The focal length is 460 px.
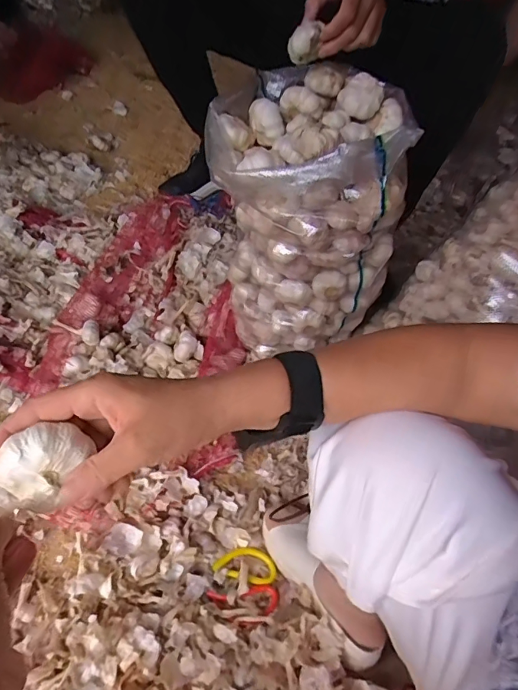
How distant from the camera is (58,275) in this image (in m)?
1.075

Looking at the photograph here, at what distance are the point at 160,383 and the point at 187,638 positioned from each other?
49.7 centimetres

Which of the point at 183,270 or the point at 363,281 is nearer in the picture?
the point at 363,281

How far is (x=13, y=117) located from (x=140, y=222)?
0.967 metres

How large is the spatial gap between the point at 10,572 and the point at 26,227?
107.5cm

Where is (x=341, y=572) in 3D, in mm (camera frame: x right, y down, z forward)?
(66, 182, 365)

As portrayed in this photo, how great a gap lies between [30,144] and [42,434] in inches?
60.65

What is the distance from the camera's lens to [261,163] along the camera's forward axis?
621mm

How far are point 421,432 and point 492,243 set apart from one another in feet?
1.869

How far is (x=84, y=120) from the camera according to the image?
165.1 centimetres

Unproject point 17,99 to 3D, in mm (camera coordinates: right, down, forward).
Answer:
(-922, -938, 1744)

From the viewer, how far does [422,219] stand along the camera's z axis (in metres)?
1.498

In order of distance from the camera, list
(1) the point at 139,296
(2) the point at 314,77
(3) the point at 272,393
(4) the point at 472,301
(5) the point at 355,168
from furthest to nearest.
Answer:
(1) the point at 139,296
(4) the point at 472,301
(2) the point at 314,77
(5) the point at 355,168
(3) the point at 272,393

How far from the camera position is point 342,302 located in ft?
2.682

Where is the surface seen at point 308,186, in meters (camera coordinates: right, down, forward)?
(0.066, -0.214, 0.612)

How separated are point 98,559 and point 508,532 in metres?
0.604

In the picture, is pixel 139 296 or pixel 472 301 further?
pixel 139 296

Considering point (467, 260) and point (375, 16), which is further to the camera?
point (467, 260)

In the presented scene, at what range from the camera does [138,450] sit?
0.288m

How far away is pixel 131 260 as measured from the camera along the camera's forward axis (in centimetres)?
106.4

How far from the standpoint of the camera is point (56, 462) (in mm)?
290

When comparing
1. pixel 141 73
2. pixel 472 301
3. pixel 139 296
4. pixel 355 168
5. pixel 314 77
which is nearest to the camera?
pixel 355 168

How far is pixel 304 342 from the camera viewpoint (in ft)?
2.824
